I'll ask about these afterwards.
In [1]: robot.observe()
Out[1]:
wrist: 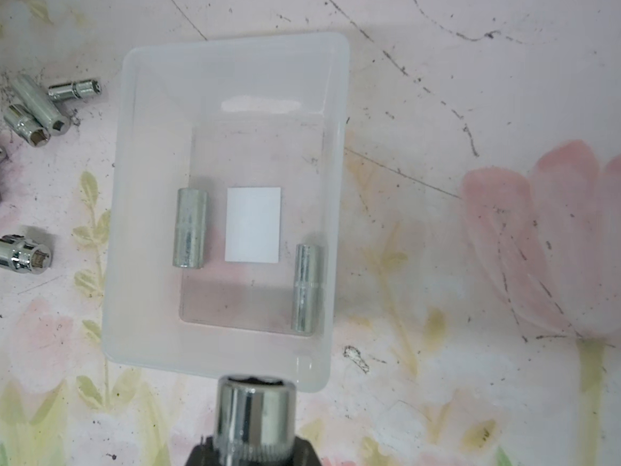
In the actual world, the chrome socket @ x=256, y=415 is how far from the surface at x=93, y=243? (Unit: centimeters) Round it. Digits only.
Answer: 22
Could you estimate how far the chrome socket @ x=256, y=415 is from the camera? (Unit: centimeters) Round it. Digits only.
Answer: 8
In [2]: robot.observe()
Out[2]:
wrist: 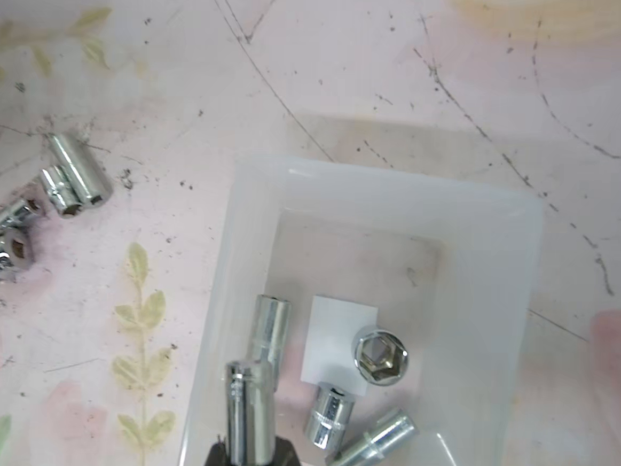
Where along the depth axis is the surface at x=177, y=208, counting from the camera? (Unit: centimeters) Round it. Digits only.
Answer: 22
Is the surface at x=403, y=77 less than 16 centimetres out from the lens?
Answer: No
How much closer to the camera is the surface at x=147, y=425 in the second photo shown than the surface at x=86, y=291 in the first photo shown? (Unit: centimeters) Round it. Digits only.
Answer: 3
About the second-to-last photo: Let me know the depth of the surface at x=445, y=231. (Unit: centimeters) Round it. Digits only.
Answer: 23
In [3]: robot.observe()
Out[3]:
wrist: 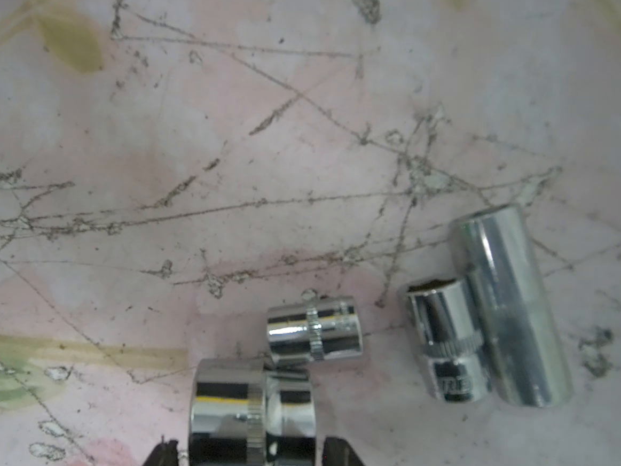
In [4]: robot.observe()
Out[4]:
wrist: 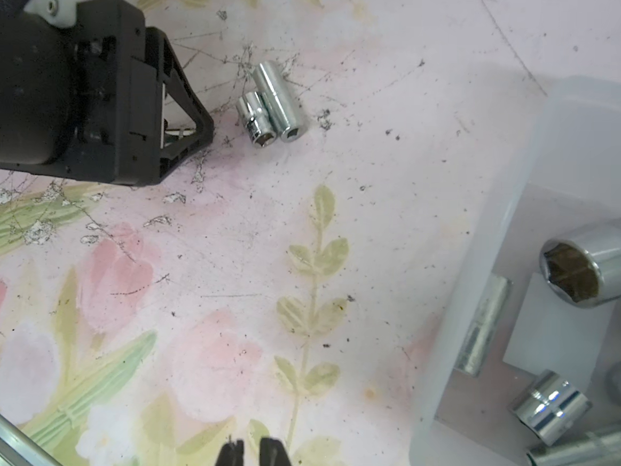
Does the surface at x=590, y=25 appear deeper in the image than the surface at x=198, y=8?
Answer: No
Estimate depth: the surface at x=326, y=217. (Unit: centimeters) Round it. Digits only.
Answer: 23
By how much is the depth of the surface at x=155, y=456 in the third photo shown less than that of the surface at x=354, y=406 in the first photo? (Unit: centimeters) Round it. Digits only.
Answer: 14
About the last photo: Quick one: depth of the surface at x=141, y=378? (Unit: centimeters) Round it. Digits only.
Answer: 22
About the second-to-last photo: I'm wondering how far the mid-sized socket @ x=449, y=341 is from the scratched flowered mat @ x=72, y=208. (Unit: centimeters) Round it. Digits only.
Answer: 13
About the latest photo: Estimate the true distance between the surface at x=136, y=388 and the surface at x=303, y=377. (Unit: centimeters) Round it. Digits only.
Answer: 11
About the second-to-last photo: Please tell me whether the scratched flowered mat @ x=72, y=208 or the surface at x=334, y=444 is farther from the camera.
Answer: scratched flowered mat @ x=72, y=208
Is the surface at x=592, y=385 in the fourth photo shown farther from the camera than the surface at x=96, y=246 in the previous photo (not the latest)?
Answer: Yes
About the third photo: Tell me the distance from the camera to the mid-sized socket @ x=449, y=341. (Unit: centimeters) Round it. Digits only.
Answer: 10
